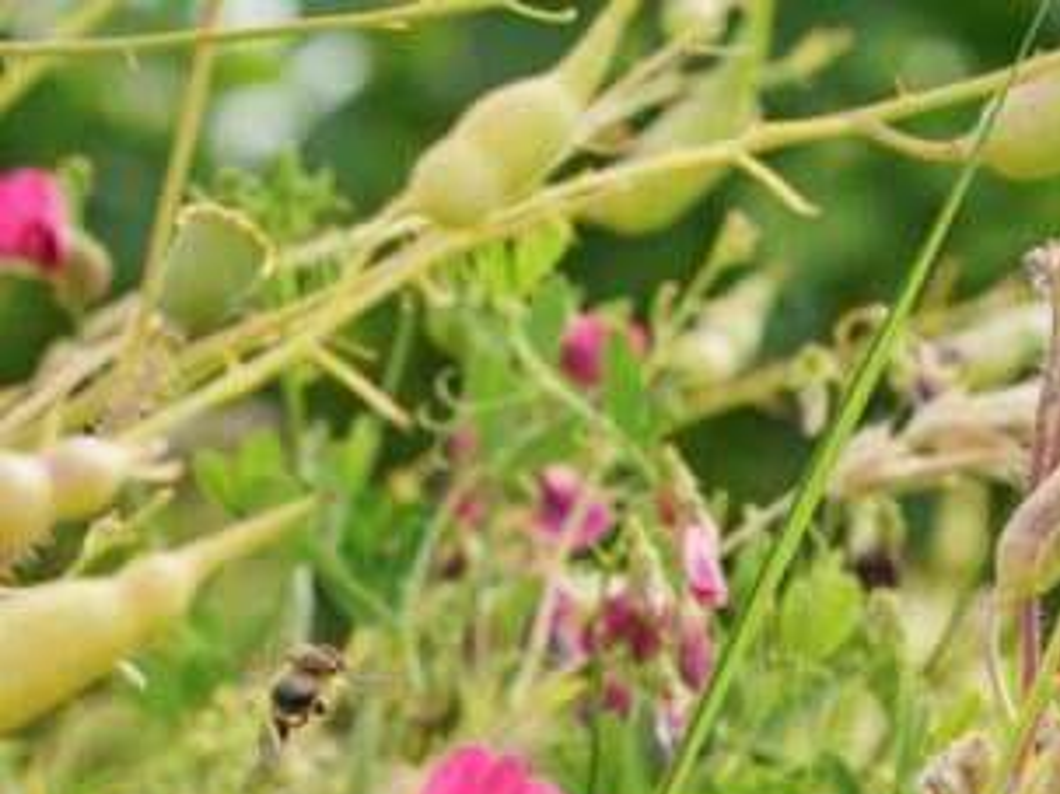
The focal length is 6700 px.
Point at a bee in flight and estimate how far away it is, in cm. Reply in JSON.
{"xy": [302, 694], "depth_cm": 83.3}
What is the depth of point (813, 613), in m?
1.112
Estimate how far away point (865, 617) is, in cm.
115.4
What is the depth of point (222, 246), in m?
0.822
